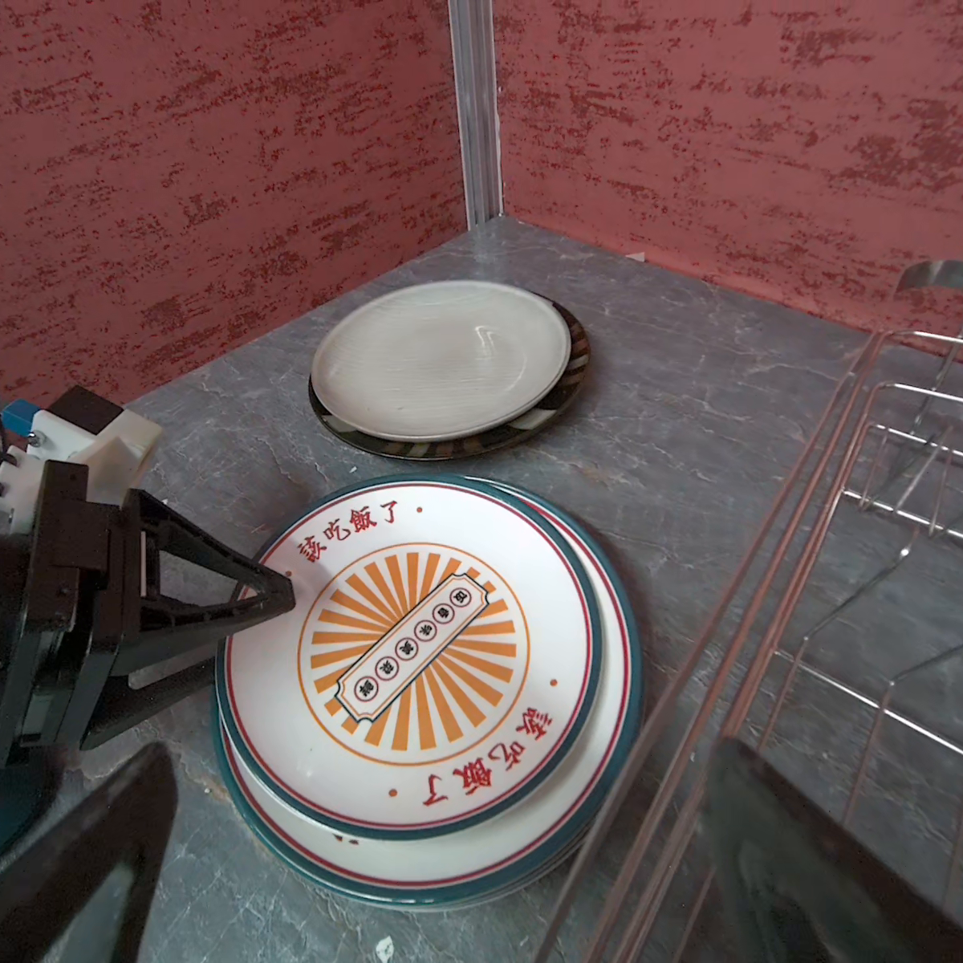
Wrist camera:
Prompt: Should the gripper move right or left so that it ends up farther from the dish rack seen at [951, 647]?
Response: Left

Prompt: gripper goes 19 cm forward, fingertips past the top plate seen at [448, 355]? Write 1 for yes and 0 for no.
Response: 0

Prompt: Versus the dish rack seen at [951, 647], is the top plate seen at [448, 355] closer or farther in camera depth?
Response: Farther

